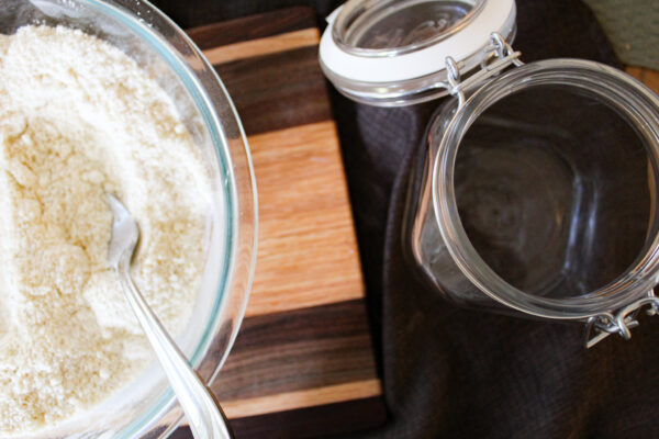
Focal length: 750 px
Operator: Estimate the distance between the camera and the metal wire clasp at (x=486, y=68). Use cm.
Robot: 32 cm
